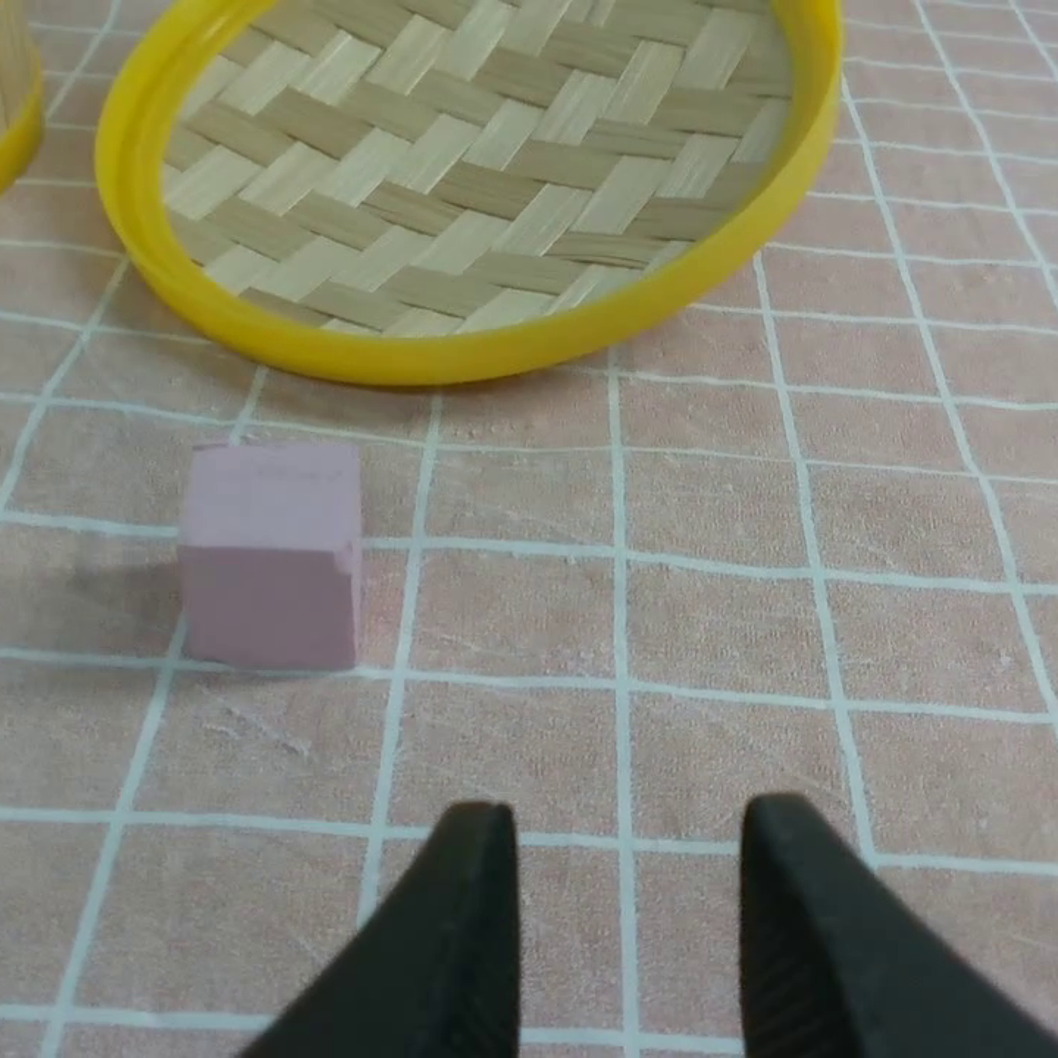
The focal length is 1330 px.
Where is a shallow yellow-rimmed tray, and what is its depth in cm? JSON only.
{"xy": [437, 185], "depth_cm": 41.6}
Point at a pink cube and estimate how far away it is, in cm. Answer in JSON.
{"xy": [274, 494], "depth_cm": 27.3}
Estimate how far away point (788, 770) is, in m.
0.275
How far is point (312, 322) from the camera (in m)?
0.372
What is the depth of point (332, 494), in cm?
27.5
